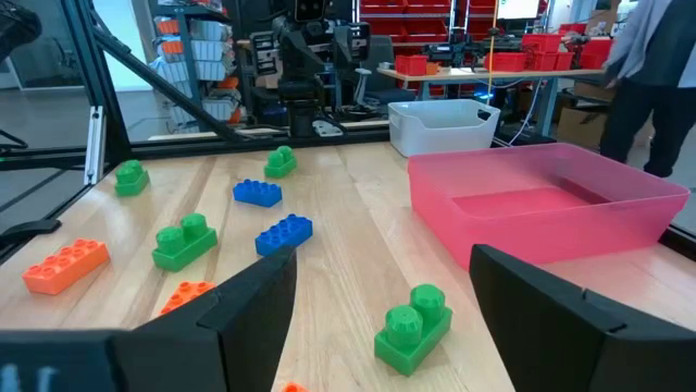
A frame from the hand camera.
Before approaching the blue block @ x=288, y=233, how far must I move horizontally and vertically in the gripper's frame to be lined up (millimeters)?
In the end effector's frame, pointing the fingers straight at the blue block @ x=288, y=233 calls for a shift of 75 mm left and 112 mm down.
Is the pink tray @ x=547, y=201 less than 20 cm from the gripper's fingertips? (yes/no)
no
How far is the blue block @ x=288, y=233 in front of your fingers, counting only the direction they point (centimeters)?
Looks like 24 cm.
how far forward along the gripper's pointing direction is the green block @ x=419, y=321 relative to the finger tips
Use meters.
Looks like 0.10 m.
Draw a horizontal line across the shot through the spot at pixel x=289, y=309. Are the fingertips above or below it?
In the shot, the fingertips are above the spot at pixel x=289, y=309.
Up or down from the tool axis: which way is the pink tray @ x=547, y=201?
In gripper coordinates, pointing straight at the pink tray @ x=547, y=201 requires the gripper to move down.
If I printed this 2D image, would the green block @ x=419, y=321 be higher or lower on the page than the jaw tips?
In the 2D image, the green block @ x=419, y=321 appears lower than the jaw tips.
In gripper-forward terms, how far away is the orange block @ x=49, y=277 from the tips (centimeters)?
Roughly 17 cm.
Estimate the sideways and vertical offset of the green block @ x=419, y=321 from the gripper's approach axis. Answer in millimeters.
To line the gripper up with the green block @ x=419, y=321 in its own frame, it should move 37 mm right and 107 mm down.
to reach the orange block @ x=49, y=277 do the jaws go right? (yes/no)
no
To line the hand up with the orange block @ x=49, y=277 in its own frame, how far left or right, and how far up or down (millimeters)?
The sideways and vertical offset from the gripper's axis to the orange block @ x=49, y=277 is 282 mm left and 122 mm down.
